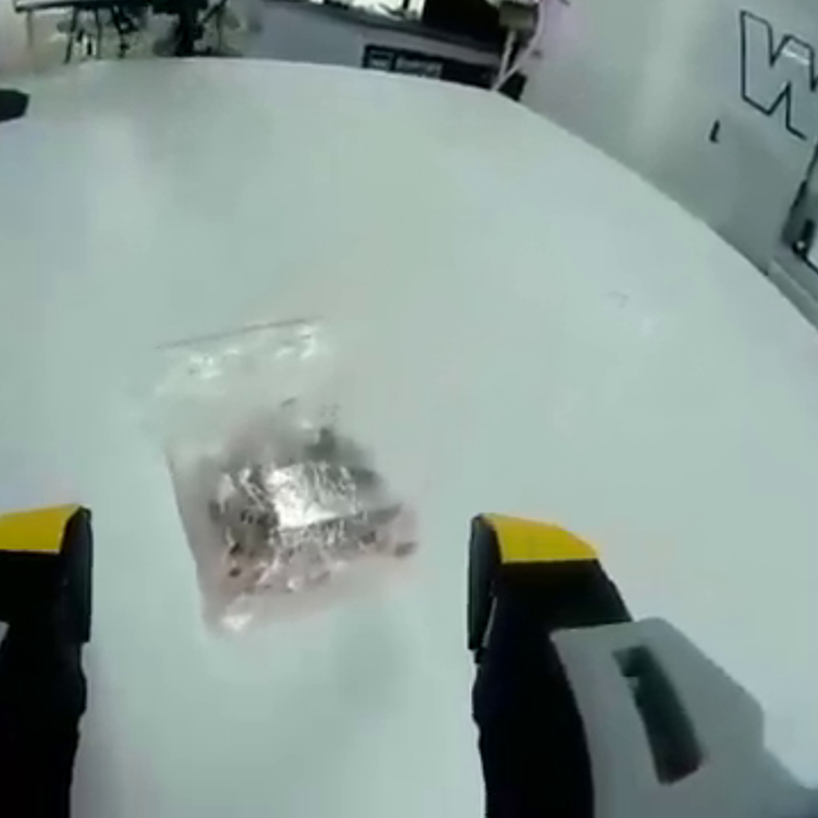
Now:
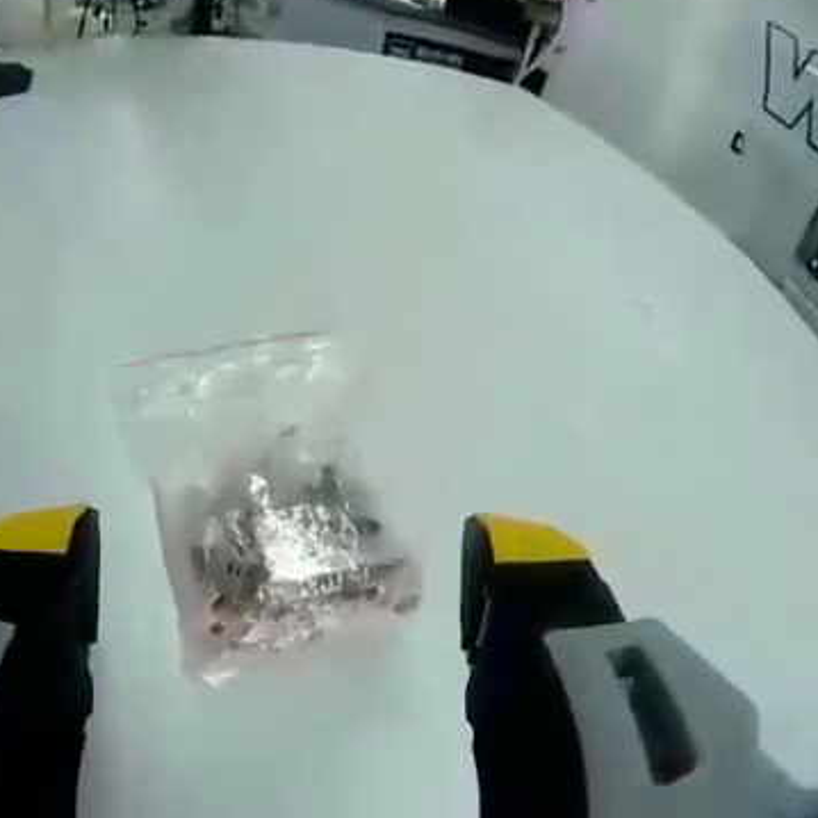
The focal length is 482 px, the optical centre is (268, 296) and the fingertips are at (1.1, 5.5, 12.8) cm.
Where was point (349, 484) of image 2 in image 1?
[346, 445]
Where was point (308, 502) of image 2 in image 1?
[310, 459]
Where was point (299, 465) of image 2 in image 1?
[300, 431]
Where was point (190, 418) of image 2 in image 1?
[199, 394]
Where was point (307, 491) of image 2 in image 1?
[308, 450]
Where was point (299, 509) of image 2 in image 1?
[302, 465]
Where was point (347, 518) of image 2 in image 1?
[345, 470]
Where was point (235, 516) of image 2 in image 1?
[246, 474]
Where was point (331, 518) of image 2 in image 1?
[331, 469]
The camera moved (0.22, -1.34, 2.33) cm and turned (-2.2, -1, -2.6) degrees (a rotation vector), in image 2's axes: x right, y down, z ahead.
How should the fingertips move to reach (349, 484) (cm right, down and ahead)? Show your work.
Same point in image 1: (346, 445)
Lens distortion: too large to triangulate
Depth ≈ 14.6 cm
Right of the camera ≈ 2.6 cm
Down from the camera ≈ 6.1 cm
From the fingertips = (right, down, depth) - fingertips = (2.6, 6.1, 14.6) - (1.1, 5.5, 12.8) = (1.5, 0.6, 1.8) cm
Between the fingers? no
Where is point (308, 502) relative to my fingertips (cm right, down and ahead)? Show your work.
Same point in image 1: (310, 459)
Lens distortion: too large to triangulate
Depth ≈ 14.2 cm
Right of the camera ≈ 1.3 cm
Down from the camera ≈ 6.5 cm
From the fingertips = (right, down, depth) - fingertips = (1.3, 6.5, 14.2) - (1.1, 5.5, 12.8) = (0.2, 1.0, 1.4) cm
Between the fingers? maybe
